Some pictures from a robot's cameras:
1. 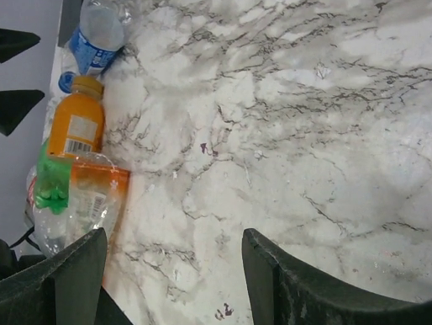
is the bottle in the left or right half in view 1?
left
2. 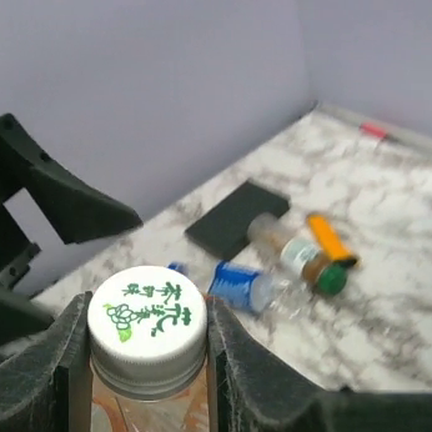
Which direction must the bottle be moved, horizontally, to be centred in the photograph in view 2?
left
